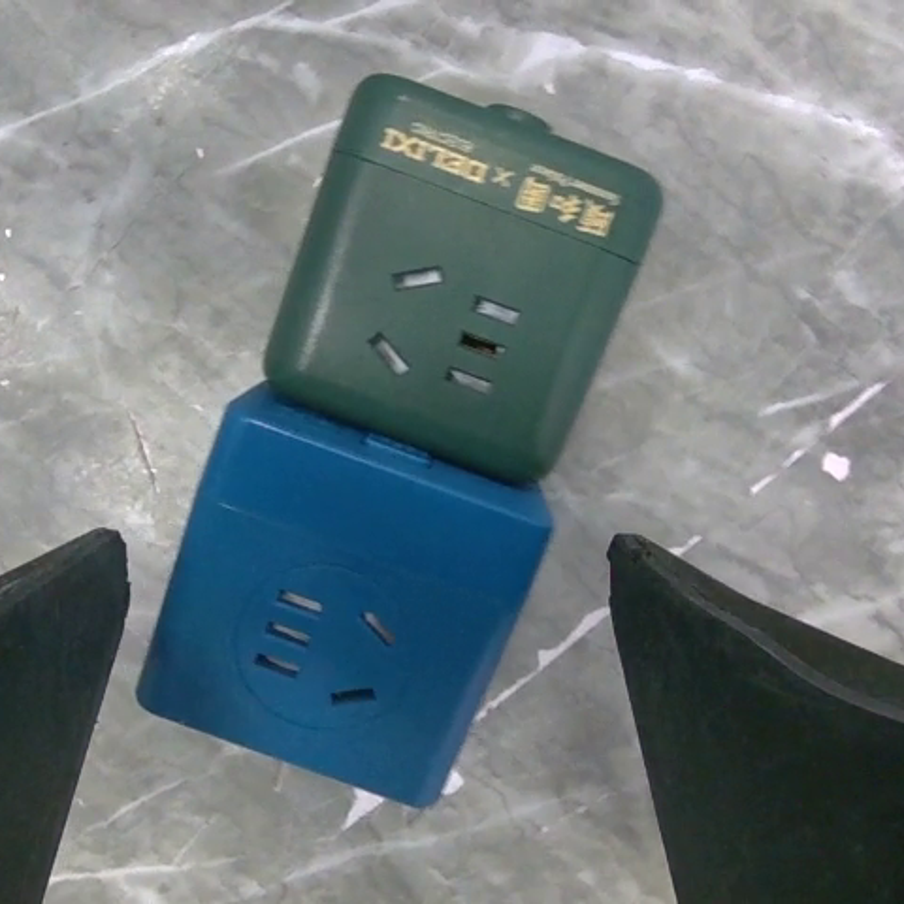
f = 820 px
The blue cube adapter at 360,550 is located 0.014 metres from the end effector's fingertips.
